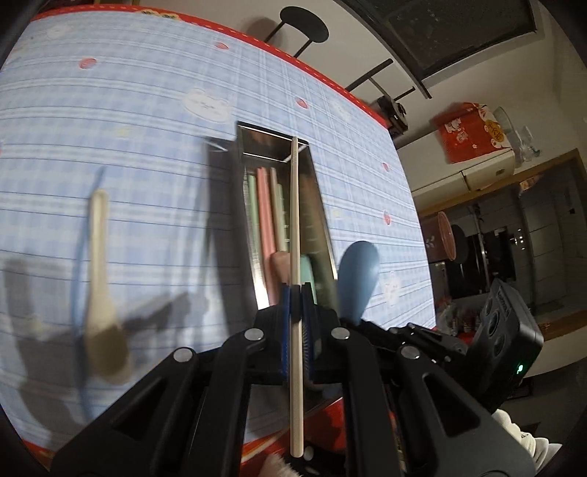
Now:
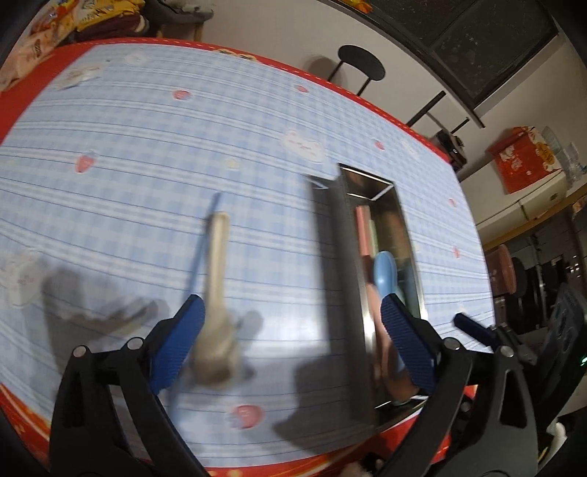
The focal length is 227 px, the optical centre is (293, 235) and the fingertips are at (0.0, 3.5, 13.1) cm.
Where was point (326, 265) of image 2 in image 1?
[219, 238]
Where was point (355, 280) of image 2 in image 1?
[247, 254]
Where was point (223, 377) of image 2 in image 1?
[113, 370]
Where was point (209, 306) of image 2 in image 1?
[91, 296]
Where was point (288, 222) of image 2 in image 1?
[177, 192]
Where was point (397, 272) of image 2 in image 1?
[309, 242]
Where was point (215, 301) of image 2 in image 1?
[97, 289]
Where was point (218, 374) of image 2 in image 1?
[104, 368]
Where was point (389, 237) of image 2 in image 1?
[303, 203]
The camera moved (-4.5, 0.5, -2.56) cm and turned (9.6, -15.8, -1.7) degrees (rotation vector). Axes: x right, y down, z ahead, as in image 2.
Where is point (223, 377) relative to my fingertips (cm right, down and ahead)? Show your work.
Match in image 1: (113, 370)
Lens distortion: too large to triangulate
Estimated depth ≈ 13.9 cm
Right of the camera ≈ -5.2 cm
Down from the camera ≈ 10.6 cm
Offset = (right, down, depth) - fingertips = (-5.2, 10.6, 13.9) - (0.0, 3.5, 13.1) = (-5.2, 7.1, 0.8) cm
Between the fingers? no
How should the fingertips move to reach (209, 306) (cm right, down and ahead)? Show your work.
Match in image 1: (91, 296)
Lens distortion: too large to triangulate
Estimated depth ≈ 16.0 cm
Right of the camera ≈ -6.5 cm
Down from the camera ≈ 5.5 cm
Offset = (right, down, depth) - fingertips = (-6.5, 5.5, 16.0) - (0.0, 3.5, 13.1) = (-6.5, 2.0, 2.9) cm
Between the fingers? no
